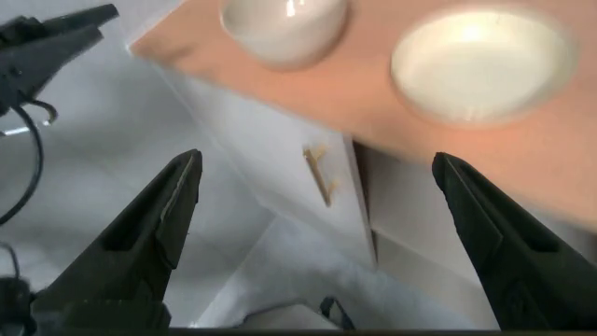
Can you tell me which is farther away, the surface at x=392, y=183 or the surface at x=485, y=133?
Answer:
The surface at x=392, y=183.
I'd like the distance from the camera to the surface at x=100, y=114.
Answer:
581 mm.
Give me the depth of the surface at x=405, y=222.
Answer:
585 mm.
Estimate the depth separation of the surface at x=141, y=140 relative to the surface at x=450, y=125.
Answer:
401 mm.
